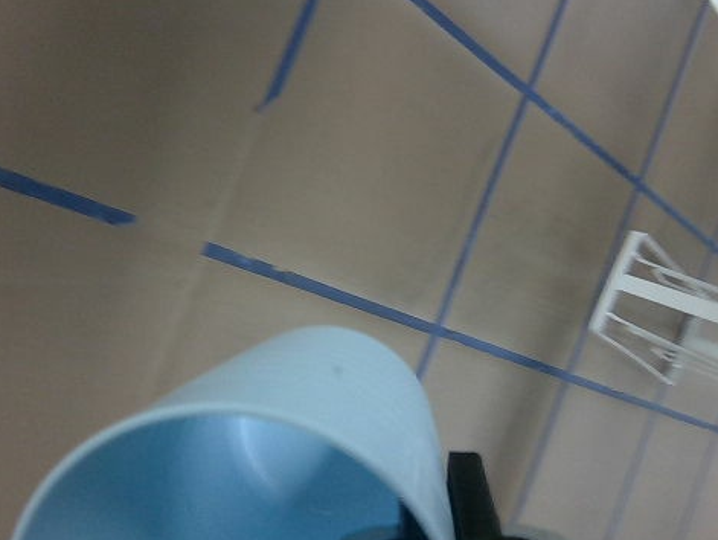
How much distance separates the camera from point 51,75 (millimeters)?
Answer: 397 mm
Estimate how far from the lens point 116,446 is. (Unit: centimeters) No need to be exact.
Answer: 16 cm
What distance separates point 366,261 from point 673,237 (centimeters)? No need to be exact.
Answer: 49 cm
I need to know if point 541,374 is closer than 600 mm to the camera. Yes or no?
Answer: no
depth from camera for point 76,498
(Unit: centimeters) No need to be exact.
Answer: 15 cm
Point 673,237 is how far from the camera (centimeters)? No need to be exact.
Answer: 88 cm
